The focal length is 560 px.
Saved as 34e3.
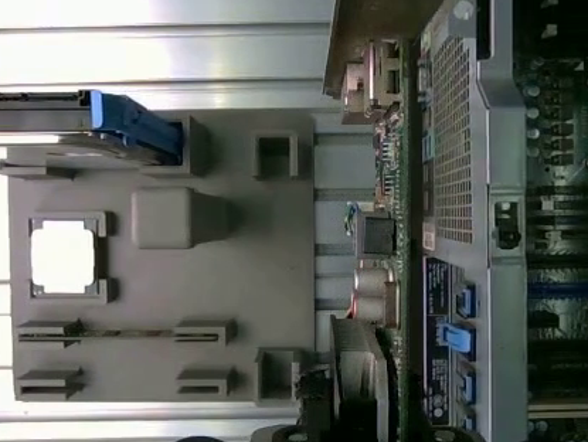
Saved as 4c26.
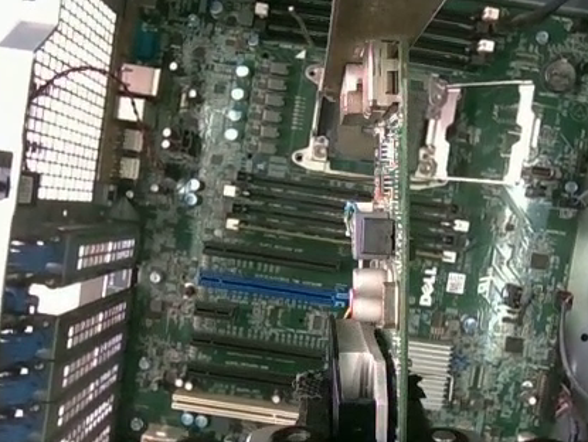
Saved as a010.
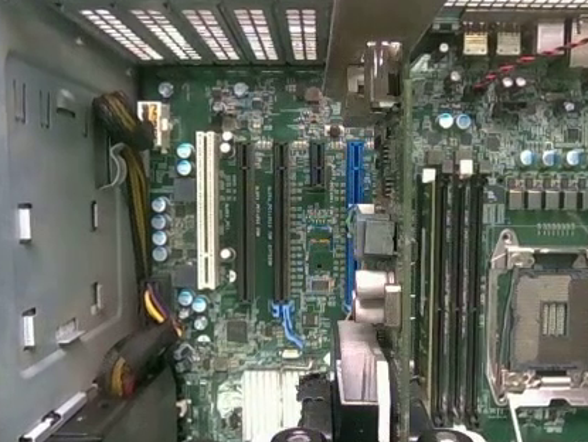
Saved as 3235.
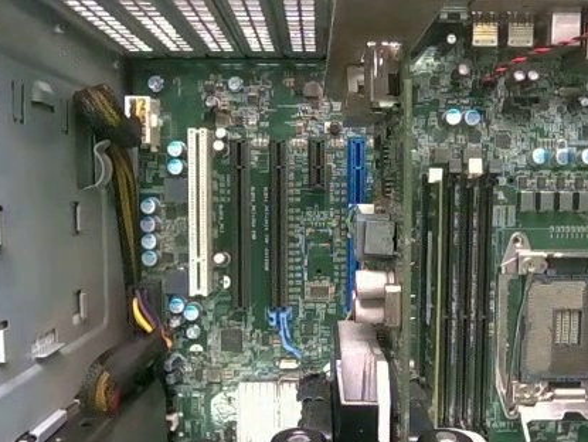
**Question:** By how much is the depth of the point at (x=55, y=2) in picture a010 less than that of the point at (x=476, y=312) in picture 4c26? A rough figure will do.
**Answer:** 15 cm.

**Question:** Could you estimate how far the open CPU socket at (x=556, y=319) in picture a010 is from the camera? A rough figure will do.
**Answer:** 31 cm.

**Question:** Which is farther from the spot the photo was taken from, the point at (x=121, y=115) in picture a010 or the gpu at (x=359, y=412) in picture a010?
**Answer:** The point at (x=121, y=115) in picture a010.

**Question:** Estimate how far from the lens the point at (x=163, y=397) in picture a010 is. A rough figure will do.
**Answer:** 29 cm.

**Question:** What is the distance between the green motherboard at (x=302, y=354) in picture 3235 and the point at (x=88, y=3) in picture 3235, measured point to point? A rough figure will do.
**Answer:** 19 cm.

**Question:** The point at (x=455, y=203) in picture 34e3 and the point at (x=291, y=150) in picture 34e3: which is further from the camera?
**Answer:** The point at (x=291, y=150) in picture 34e3.

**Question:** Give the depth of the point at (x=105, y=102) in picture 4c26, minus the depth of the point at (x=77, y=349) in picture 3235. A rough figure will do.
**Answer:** 9 cm.

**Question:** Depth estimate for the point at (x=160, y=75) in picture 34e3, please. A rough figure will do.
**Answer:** 41 cm.

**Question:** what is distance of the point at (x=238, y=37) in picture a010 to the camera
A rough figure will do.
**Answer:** 26 cm.

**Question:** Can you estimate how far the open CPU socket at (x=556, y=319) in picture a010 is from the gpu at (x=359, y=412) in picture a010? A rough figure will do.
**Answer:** 24 cm.

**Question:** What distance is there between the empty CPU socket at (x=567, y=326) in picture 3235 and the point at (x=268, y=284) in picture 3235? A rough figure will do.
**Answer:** 16 cm.

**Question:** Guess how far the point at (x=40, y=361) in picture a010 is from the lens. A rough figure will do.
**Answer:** 21 cm.

